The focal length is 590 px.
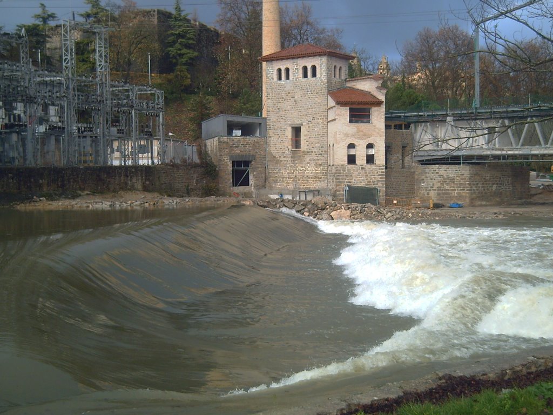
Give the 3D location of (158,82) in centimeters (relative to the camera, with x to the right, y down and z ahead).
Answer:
(-1209, -1281, 6056)

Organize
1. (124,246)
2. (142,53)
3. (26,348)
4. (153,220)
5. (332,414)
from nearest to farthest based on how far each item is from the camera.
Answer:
(332,414), (26,348), (124,246), (153,220), (142,53)

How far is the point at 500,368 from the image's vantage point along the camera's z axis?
27.8ft

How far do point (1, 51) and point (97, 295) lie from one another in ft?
157

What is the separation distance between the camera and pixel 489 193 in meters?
44.1

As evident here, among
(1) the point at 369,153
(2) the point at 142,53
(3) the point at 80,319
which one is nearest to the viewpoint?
(3) the point at 80,319

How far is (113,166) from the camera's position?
37219mm

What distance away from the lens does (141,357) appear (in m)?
10.0

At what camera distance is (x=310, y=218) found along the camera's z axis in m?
36.0

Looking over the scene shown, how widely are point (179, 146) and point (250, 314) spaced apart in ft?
106

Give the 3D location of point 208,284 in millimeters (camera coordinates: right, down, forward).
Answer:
(-1980, 2248, 17266)

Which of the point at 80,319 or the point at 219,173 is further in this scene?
the point at 219,173

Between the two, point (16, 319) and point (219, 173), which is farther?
point (219, 173)

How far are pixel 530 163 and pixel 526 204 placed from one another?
1750 centimetres

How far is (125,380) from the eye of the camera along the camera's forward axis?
28.8ft

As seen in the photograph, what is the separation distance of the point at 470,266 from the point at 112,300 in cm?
1040

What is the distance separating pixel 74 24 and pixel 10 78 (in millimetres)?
5153

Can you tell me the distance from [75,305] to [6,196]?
2360cm

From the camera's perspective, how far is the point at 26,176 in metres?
33.6

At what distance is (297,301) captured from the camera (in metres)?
15.7

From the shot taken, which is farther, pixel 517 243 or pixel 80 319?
pixel 517 243

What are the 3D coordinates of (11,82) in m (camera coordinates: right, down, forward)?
(-16.13, -7.61, 36.00)

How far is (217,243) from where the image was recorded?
71.9ft
